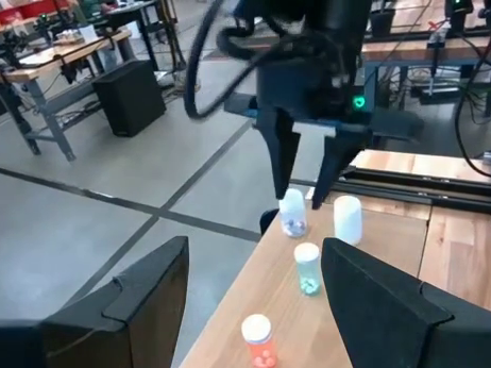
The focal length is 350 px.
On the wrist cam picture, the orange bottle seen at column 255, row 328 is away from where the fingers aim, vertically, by 163 millimetres down.
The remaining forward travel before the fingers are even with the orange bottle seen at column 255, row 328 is 153 millimetres.
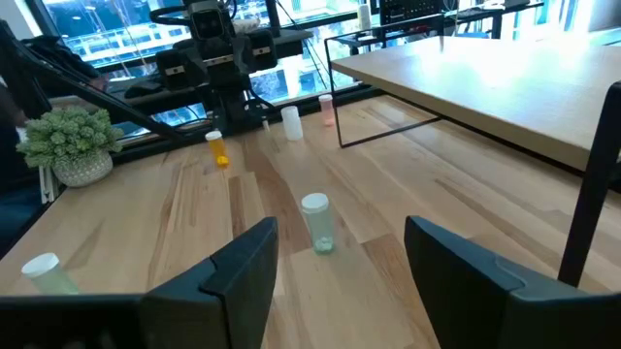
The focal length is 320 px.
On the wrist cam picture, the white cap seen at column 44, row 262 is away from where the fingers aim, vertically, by 127 millimetres down.
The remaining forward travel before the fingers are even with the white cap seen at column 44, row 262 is 151 millimetres.
